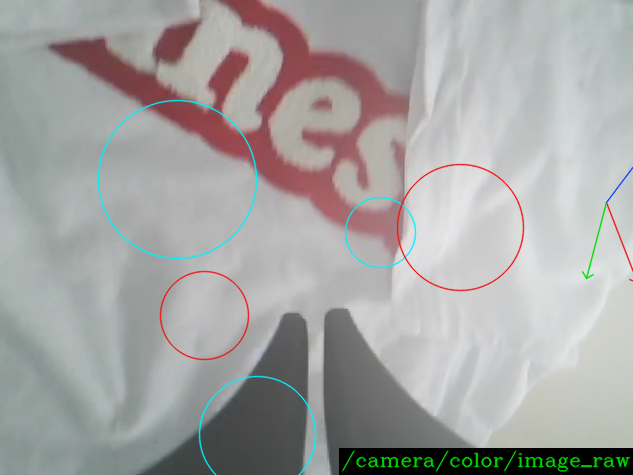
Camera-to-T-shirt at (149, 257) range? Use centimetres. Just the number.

23.0

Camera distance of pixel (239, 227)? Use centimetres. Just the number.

23.0

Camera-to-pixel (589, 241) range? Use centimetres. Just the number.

24.2

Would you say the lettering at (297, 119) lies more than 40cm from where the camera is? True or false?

False

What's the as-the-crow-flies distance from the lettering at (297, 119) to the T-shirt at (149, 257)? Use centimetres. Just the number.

9.5

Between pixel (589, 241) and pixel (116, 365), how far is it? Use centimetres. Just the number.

23.9

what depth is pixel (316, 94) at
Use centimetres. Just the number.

22.1

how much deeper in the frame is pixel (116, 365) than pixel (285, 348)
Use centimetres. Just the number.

14.2

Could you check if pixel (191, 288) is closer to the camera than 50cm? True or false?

True

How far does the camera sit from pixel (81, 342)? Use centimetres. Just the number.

23.5

